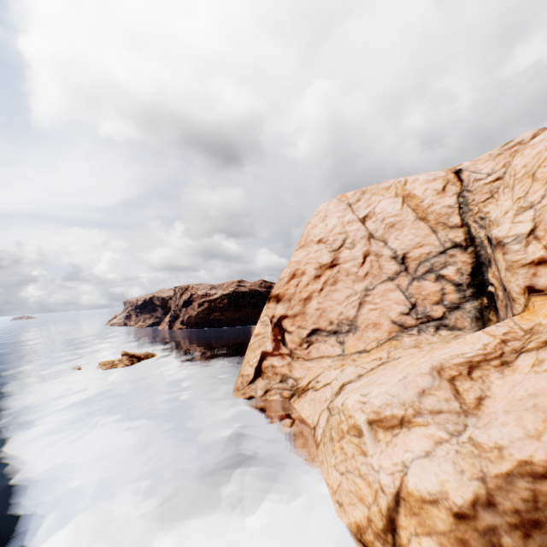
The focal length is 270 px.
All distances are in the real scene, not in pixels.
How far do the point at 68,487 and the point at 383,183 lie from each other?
1935 inches

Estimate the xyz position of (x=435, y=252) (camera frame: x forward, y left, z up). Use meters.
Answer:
(32.78, -19.41, 2.51)

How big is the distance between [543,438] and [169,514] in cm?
1775

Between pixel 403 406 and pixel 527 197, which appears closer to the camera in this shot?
pixel 403 406

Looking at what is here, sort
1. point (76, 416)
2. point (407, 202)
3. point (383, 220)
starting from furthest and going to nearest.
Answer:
1. point (383, 220)
2. point (407, 202)
3. point (76, 416)

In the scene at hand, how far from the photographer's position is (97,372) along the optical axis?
45188 mm

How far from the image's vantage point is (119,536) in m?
13.7

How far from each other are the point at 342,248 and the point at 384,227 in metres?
6.53

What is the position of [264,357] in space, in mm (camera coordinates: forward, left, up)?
(32844, 1078, -10110)

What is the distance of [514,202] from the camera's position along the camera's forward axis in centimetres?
2216

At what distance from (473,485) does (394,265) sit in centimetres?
2832

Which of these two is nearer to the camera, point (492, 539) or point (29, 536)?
point (492, 539)

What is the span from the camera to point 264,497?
1557 centimetres

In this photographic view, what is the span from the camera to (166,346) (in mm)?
64250

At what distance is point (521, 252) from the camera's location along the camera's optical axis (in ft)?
64.8

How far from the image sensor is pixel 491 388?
14.0 m

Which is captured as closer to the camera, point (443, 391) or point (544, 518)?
point (544, 518)

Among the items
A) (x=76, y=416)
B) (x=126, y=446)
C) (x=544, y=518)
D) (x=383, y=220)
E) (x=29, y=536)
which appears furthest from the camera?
(x=383, y=220)

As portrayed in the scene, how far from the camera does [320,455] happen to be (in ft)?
61.9

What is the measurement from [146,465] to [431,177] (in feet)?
139

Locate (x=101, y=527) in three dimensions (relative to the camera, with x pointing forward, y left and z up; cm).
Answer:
(1427, 899, -1327)

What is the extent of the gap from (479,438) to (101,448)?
25689mm

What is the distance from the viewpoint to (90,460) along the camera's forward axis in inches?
801
